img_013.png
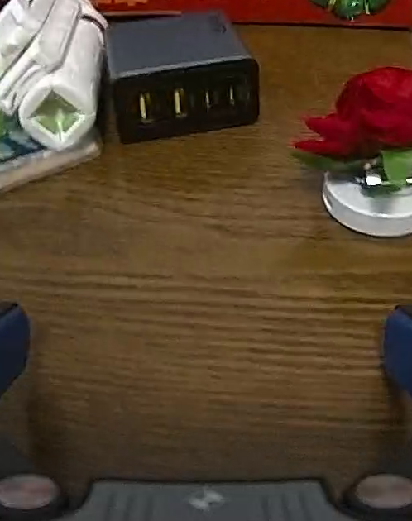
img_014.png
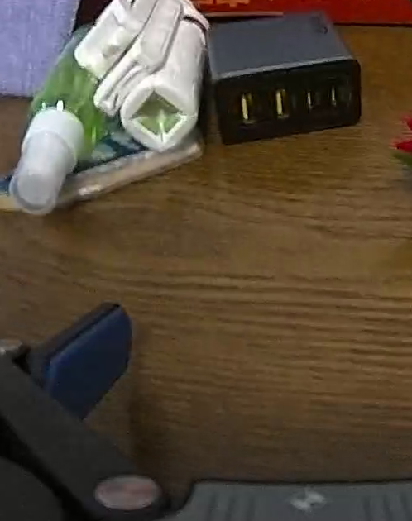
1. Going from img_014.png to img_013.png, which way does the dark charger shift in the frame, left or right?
left
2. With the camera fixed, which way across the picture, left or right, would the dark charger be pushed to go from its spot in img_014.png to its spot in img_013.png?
left
